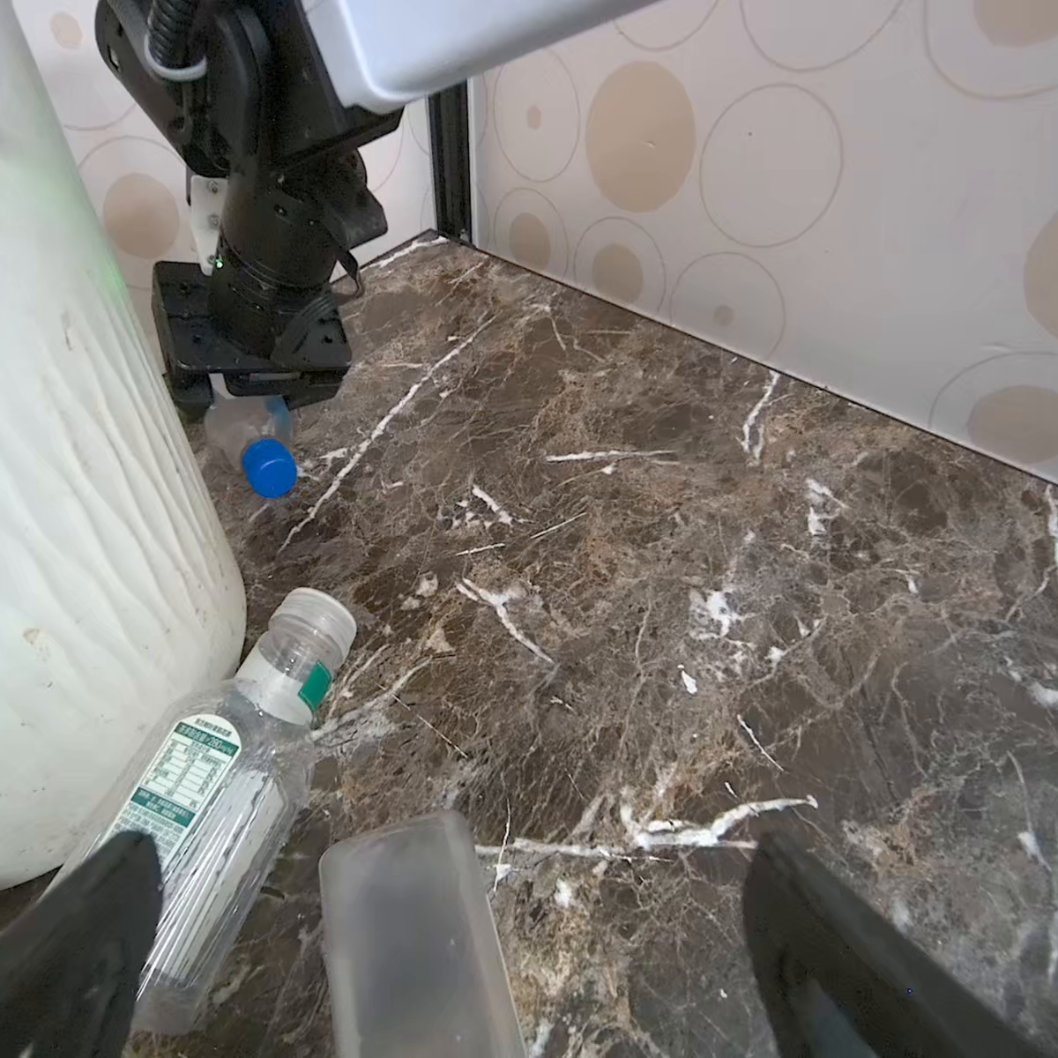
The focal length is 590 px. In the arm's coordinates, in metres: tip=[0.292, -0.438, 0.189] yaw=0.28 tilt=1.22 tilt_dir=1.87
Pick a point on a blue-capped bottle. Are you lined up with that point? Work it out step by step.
Blue-capped bottle: pixel (261, 457)
Where the gripper would land, going straight down: (477, 1018)
Offset right in the picture ≈ -0.122 m
Offset up in the picture ≈ 0.257 m
Picture right, in the arm's axes = (cos(yaw), sin(yaw)) = (cos(0.28), sin(0.28)) = (0.961, 0.276)
Picture up, in the arm's axes = (-sin(yaw), cos(yaw)) = (-0.276, 0.961)
Move = offset right × picture right + offset up × picture up = -0.122 × (0.961, 0.276) + 0.257 × (-0.276, 0.961) = (-0.188, 0.213) m
New position = tip + move = (0.292, -0.438) + (-0.188, 0.213) = (0.104, -0.225) m
Length of the move = √((-0.188)² + 0.213²) = 0.284 m
Lined up (within 0.02 m)? 0.284 ≥ 0.02, so no
